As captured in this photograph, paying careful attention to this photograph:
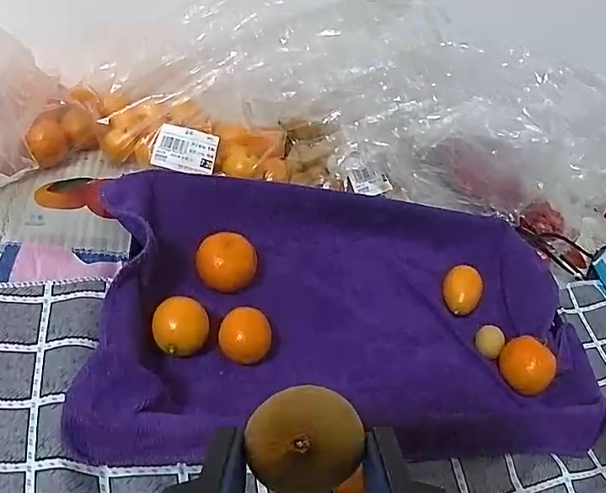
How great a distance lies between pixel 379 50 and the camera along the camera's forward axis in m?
0.434

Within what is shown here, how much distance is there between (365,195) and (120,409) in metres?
0.267

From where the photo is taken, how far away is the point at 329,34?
432 millimetres

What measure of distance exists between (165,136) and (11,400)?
251mm

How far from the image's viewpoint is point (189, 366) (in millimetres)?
296

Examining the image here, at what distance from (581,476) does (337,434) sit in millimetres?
299

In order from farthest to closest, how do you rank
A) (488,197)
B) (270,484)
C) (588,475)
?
(488,197) > (588,475) > (270,484)

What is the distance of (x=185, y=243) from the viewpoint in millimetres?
366

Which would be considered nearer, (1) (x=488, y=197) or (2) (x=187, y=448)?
(2) (x=187, y=448)

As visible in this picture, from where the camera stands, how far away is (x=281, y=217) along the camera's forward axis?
405mm

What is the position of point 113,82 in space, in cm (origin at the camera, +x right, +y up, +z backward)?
(-16.3, 14.6, -41.6)

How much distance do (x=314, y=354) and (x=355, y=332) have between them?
0.038 meters

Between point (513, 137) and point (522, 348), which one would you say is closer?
point (522, 348)

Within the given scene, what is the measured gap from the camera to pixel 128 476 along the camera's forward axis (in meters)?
0.238

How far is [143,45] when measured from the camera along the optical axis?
1.345 feet

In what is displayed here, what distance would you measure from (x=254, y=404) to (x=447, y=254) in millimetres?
235

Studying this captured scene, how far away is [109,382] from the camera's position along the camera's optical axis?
230mm

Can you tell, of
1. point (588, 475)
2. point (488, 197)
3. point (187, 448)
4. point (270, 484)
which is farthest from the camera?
point (488, 197)

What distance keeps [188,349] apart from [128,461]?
7.5 cm

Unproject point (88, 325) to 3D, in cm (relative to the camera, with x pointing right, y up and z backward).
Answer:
(-12.9, -4.5, -29.1)

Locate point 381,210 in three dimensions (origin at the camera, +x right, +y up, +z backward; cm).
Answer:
(6.4, 3.0, -42.6)

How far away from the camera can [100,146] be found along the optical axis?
42.4 cm

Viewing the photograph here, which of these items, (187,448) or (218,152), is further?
(218,152)
